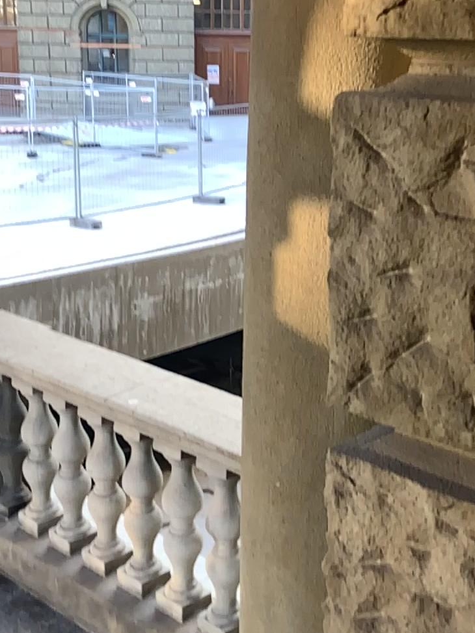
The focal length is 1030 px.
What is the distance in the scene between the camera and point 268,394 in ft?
6.89

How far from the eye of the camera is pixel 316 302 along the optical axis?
1.95m

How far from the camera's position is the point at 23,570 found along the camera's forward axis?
14.2ft

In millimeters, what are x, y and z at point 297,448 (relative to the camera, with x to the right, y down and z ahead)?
(120, 262, 2082)

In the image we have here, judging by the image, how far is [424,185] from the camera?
1271 millimetres

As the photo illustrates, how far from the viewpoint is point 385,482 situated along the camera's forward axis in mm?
1438

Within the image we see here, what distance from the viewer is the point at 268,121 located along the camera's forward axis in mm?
1961

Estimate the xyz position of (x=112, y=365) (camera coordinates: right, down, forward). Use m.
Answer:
(-0.48, 0.19, 4.02)

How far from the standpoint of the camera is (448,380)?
4.30ft

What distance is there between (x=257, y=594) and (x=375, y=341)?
1057 millimetres

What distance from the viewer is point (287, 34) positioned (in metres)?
1.90

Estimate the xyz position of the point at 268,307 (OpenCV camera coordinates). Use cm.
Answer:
(6, -2, 204)

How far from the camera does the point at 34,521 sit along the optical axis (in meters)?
4.42

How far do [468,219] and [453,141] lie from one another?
10 cm
